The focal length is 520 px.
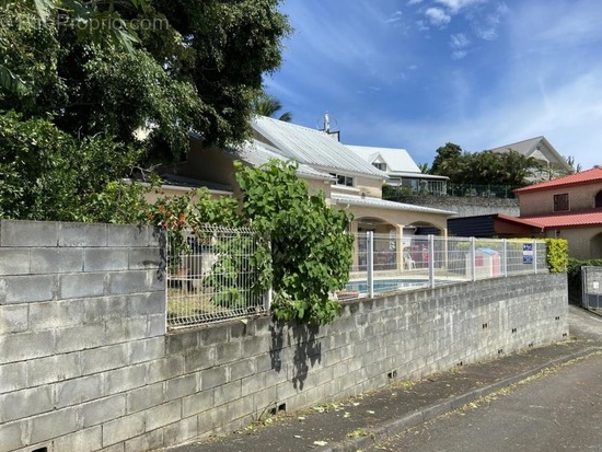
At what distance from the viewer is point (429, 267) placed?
393 inches

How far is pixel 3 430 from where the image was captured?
12.1 feet

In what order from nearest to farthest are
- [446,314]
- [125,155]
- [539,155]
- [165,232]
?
[165,232] < [125,155] < [446,314] < [539,155]

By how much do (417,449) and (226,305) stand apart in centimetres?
256

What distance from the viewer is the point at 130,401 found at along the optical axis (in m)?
4.50

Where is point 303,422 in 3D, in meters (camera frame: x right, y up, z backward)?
(0.03, -2.26, -5.99)

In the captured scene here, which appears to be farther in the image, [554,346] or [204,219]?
[554,346]

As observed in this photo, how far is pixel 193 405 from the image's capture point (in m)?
5.05

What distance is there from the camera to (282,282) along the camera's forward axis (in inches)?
249

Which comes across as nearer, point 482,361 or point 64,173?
point 64,173

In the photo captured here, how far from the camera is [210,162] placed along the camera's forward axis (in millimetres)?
19795

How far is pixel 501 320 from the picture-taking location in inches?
505

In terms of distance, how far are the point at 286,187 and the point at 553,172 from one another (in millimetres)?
48224

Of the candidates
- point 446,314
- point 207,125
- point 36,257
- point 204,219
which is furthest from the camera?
point 207,125

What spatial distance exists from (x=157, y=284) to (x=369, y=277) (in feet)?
13.3

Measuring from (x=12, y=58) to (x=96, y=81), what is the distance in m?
2.91

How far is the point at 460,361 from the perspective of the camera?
1072 cm

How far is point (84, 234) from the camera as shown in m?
4.25

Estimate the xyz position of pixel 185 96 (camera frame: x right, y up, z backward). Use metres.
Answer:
(-2.51, 2.81, -11.52)

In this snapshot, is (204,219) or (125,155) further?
(125,155)

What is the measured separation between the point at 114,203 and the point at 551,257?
1497 cm

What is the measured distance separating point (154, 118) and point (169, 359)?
7283 millimetres

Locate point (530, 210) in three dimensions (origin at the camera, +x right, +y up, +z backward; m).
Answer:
(14.32, 0.96, -32.54)
